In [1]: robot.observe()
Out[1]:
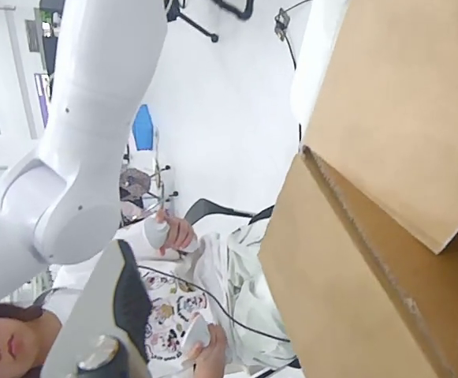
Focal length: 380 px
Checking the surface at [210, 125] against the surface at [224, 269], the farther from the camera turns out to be the surface at [210, 125].
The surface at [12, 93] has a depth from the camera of 5.932 m.
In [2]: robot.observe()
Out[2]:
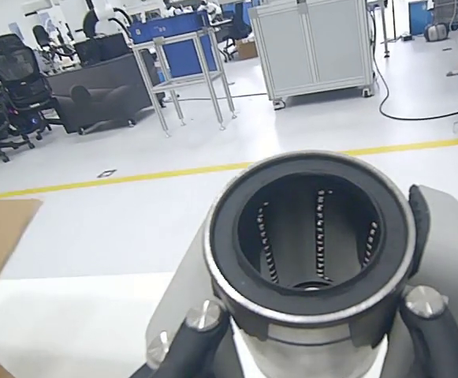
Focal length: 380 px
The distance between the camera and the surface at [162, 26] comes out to 3.127 m.
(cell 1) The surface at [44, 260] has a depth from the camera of 0.464 m.
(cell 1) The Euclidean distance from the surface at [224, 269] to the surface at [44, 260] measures 0.553 m.
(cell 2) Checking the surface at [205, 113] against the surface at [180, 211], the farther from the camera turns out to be the surface at [205, 113].
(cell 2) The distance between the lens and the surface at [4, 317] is 0.612 m.
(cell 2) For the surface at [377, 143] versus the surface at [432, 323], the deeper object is the surface at [377, 143].
